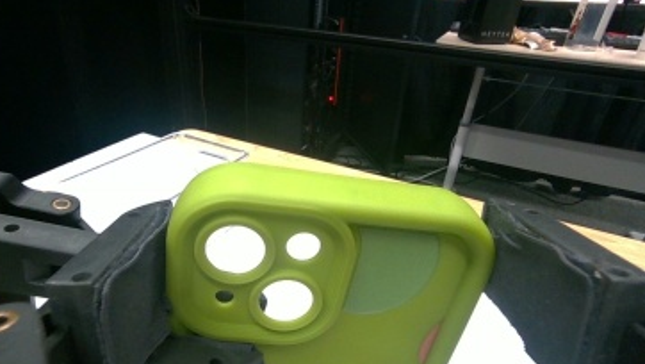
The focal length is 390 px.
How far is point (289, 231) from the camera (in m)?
0.077
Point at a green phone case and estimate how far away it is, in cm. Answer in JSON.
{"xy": [328, 266], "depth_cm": 8.7}
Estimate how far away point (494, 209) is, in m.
0.088
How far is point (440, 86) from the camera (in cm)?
187.9
